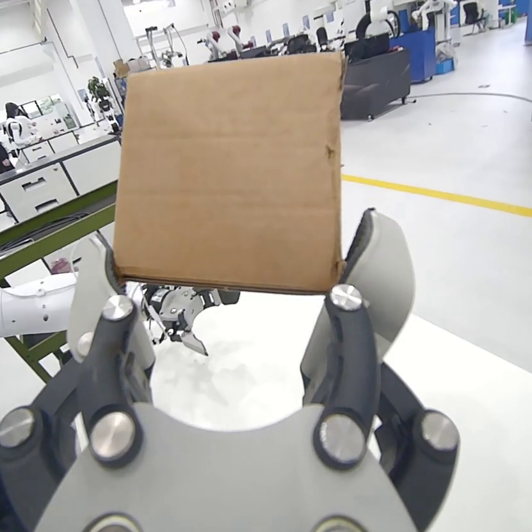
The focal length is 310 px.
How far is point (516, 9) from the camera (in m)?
4.934
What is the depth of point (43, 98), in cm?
564.6
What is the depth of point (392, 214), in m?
1.757
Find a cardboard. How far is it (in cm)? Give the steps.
Position in the image: (230, 179)
Edge pixels: (227, 287), (230, 61)
Span in the image = √((230 - 227)² + (287 - 61)²) = 226 px
Actual span ≈ 7.8 cm
Distance = focal length · actual span / span in the image = 310 · 7.8 / 226 = 10.7 cm
